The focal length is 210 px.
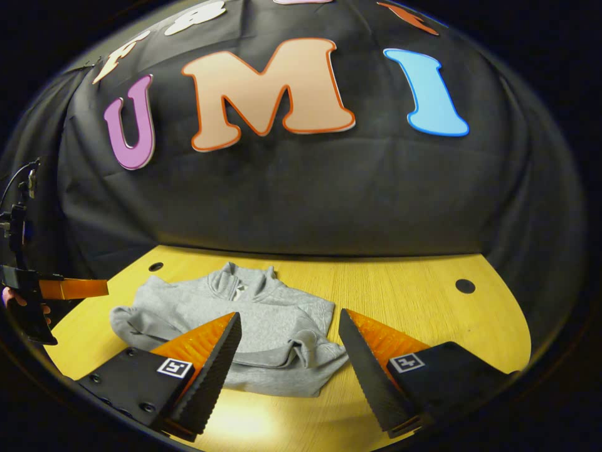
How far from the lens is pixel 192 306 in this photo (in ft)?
1.05

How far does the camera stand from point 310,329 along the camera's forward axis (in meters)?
0.28

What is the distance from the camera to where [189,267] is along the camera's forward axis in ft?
1.55

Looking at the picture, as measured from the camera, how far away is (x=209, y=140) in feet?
1.30

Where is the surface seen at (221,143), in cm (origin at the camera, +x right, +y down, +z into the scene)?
(-18.0, -21.6, 39.9)

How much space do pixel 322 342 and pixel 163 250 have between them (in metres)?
0.60

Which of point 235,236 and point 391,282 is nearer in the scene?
point 391,282

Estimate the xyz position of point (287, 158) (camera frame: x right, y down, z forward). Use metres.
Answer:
(-0.028, -0.166, 0.413)

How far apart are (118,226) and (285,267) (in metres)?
0.63

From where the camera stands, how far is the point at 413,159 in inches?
14.86

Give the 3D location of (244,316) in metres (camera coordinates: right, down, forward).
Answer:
(-0.096, 0.178, 0.308)

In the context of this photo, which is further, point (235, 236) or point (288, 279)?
point (235, 236)

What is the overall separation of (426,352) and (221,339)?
0.378 feet

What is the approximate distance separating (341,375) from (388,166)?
444mm

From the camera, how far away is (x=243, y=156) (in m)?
0.41

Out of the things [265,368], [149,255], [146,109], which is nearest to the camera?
[265,368]

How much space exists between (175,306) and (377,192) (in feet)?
1.65

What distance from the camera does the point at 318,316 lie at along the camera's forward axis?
0.31m

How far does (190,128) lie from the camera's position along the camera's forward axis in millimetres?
378

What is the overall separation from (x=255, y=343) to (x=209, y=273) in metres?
0.26

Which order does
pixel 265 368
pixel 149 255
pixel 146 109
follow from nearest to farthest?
pixel 265 368
pixel 146 109
pixel 149 255

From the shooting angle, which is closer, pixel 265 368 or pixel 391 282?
pixel 265 368

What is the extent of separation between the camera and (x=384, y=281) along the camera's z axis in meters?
0.39
